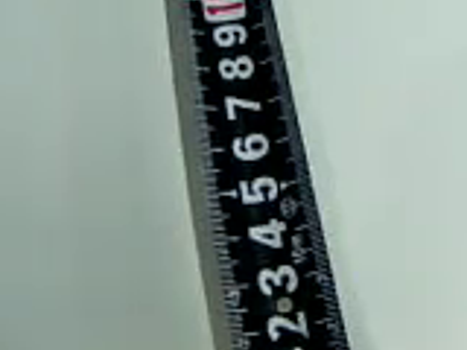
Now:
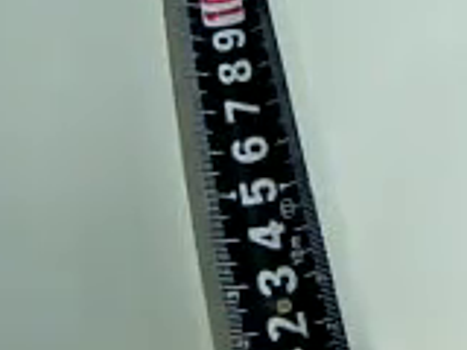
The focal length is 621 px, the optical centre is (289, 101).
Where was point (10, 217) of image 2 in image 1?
[16, 160]
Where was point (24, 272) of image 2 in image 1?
[30, 214]
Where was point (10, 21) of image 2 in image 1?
out of view
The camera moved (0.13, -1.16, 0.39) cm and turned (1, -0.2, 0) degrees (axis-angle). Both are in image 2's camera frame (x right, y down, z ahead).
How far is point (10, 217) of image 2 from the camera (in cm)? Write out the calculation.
In image 1: (16, 160)
Lens distortion: too large to triangulate
Depth ~ 14.5 cm
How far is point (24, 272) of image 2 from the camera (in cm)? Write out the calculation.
In image 1: (30, 214)
Lens distortion: too large to triangulate
Depth ~ 13.9 cm
